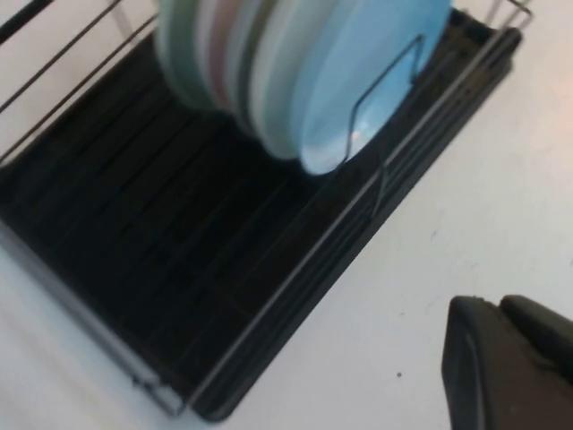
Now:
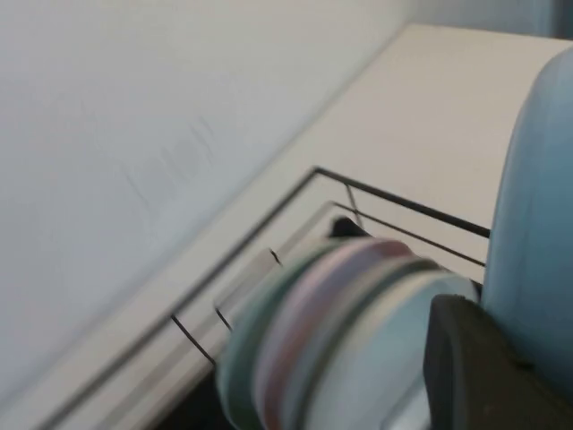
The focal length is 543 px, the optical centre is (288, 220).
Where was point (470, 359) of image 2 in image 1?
on the gripper
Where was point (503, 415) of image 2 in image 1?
on the gripper
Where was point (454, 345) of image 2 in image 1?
on the gripper
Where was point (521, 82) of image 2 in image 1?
out of view
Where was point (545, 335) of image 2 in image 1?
on the gripper
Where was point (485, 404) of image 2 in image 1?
on the gripper
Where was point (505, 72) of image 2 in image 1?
out of view
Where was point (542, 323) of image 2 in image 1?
on the gripper
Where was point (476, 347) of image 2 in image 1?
on the gripper
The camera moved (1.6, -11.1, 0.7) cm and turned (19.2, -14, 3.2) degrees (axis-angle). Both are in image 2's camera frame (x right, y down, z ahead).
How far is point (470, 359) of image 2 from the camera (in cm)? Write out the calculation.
In image 1: it moves with the camera, so can't triangulate
Estimated depth ~ 8.6 cm
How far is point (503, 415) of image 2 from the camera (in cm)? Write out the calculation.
In image 1: it moves with the camera, so can't triangulate
Estimated depth ~ 6.9 cm
